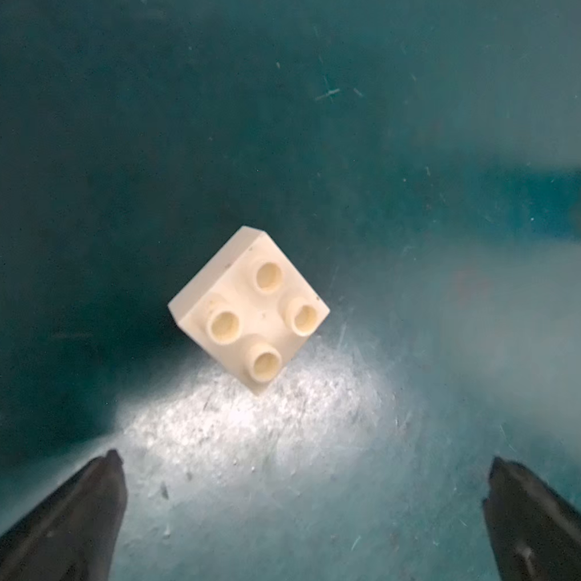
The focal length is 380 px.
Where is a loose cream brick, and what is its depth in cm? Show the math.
Pixel: (249, 309)
Endpoints: (209, 354), (293, 266)
Size in pixels = sqrt((293 - 209)^2 + (354 - 266)^2) = 122 px
Physical size ≈ 3.0 cm
Distance from the camera = focal length * physical size / size in pixels = 380 * 3.0 / 122 = 9.3 cm
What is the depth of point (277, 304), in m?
0.103
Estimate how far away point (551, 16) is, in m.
0.162
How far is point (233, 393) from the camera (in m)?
0.124
